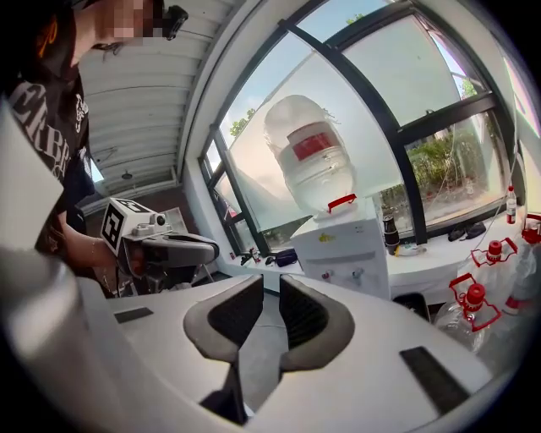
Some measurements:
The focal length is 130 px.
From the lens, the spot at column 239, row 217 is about 2.056 meters away.
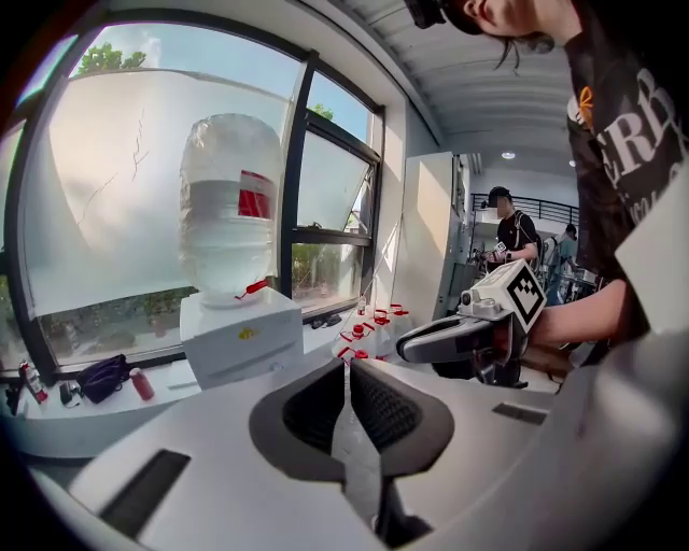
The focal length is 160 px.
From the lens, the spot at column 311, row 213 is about 1.121 meters away.
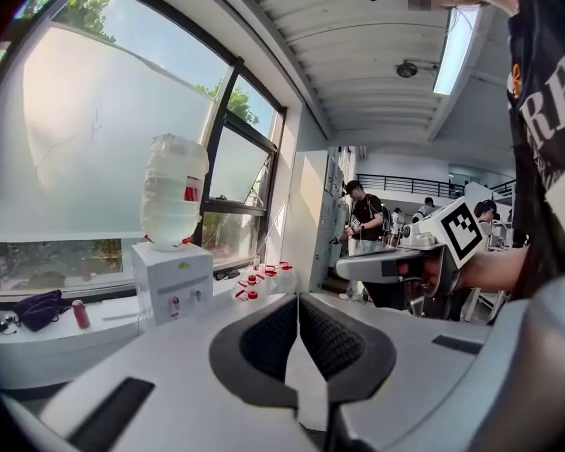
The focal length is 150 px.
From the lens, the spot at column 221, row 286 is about 1.258 meters away.
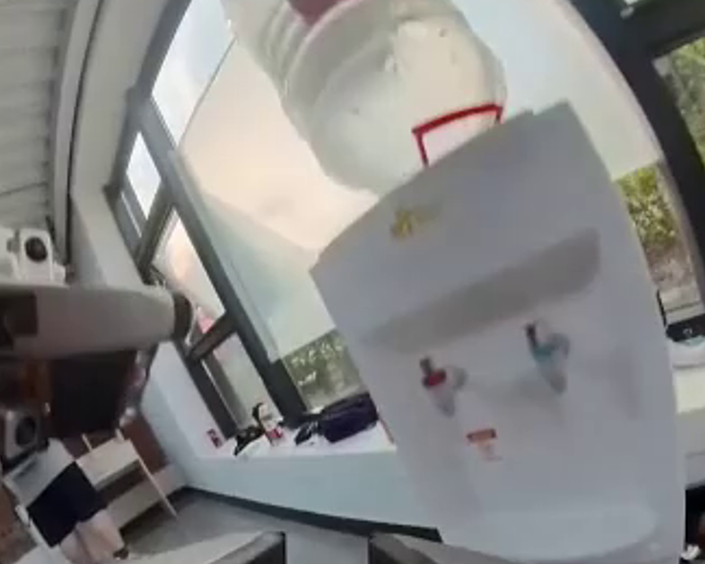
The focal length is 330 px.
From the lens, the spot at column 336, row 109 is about 0.387 meters away.
